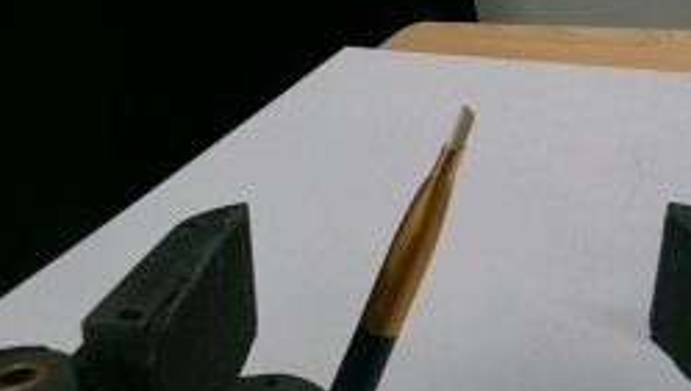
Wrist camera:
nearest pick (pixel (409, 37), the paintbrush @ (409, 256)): The paintbrush @ (409, 256)
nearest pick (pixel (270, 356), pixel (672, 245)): Pixel (672, 245)
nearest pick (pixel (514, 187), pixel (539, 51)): Pixel (514, 187)
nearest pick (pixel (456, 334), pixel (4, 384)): Pixel (4, 384)
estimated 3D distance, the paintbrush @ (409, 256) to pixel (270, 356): 23.6 cm
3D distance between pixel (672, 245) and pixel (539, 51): 45.8 cm
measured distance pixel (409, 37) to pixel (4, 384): 61.5 cm
